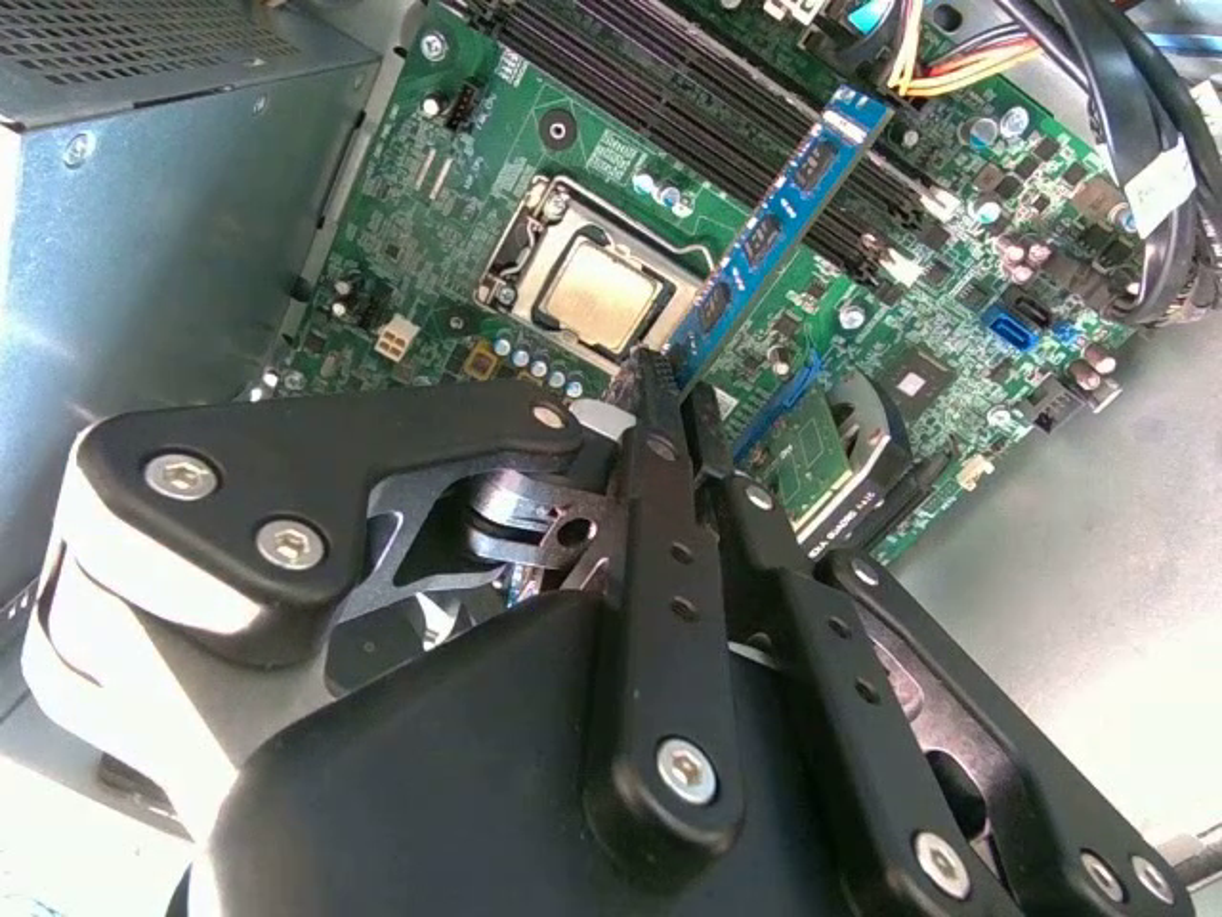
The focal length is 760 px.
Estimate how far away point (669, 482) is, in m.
0.114
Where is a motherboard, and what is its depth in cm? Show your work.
Location: (575, 161)
Opposite edges: (370, 148), (1110, 374)
Span in the image = √((1110 − 370)² + (374 − 148)²) = 774 px
Actual span ≈ 25.3 cm
Depth = focal length × actual span / span in the image = 760 × 25.3 / 774 = 24.8 cm
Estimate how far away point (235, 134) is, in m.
0.172
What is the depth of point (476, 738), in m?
0.068
